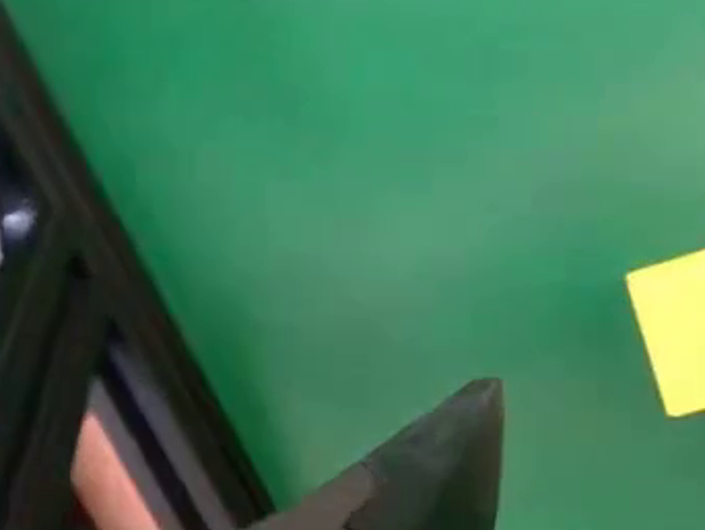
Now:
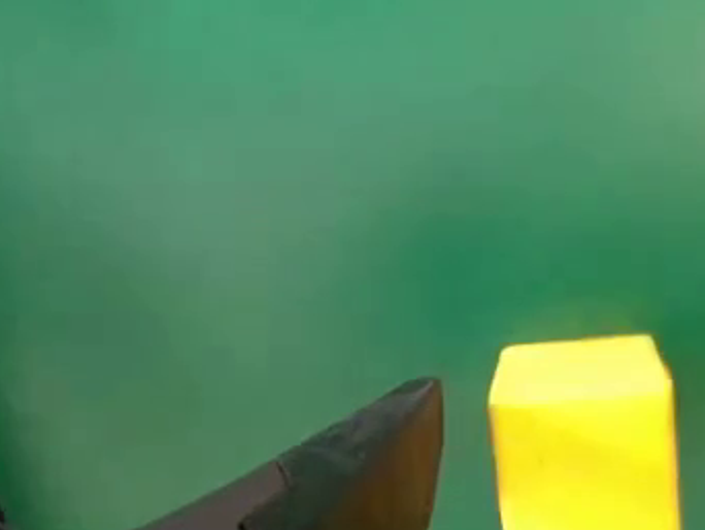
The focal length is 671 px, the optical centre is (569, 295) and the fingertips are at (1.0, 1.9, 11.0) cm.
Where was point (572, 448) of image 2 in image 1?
[699, 318]
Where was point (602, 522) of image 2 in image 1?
out of view
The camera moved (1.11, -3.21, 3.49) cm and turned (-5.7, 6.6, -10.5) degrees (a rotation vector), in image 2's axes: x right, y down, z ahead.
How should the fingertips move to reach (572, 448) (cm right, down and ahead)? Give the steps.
In image 1: (699, 318)
Lens distortion: small
With the camera's turn undone = (699, 318) rotated by (5.7, -6.6, 10.5) degrees = (620, 268)
Parallax in y = 268 − 448 = -180 px
Pixels from centre = 268 − 295 = -27 px
Depth = (focal length × move down − pixels from centre × move ahead) / parallax = (671 × (-3.21) − (-27) × 3.49) / (-180) = (-2153.91 − (-94.23)) / (-180) = -2059.68 / (-180) = 11.4 cm
Right of the camera = (x − centre x) × depth / focal length = (572 − 569) × 11.4 / 671 = 0.1 cm
Down from the camera = (y − centre y) × depth / focal length = (448 − 295) × 11.4 / 671 = 2.6 cm
From the fingertips = (right, down, depth) − fingertips = (0.1, 2.6, 11.4) − (1.0, 1.9, 11.0) = (-0.9, 0.7, 0.4) cm
Would closing now pinch that exact spot? yes
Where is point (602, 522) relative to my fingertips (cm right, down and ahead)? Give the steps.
In image 1: out of view, so can't triangulate
Estimated depth ≈ 11.5 cm
Right of the camera = (x − centre x) × depth / focal length = (602 − 569) × 11.5 / 671 = 0.6 cm
Down from the camera = (y − centre y) × depth / focal length = (522 − 295) × 11.5 / 671 = 3.9 cm
From the fingertips = (right, down, depth) − fingertips = (0.6, 3.9, 11.5) − (1.0, 1.9, 11.0) = (-0.4, 2.0, 0.5) cm
Would closing now pinch that exact spot? no
